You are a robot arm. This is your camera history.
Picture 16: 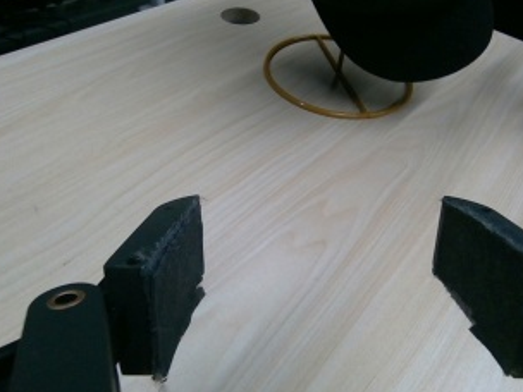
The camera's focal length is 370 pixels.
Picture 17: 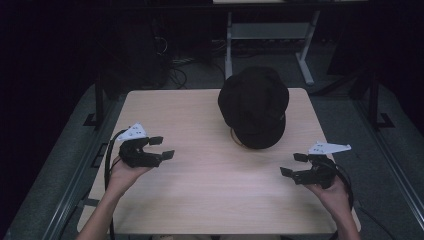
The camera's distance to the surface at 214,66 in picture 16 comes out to 40 centimetres.
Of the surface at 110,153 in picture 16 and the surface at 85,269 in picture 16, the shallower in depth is the surface at 85,269 in picture 16.
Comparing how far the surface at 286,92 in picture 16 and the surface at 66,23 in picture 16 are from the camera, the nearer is the surface at 286,92 in picture 16.
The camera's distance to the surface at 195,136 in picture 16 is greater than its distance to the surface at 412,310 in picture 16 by 9 centimetres.
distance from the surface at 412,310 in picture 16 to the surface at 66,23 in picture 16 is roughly 204 centimetres
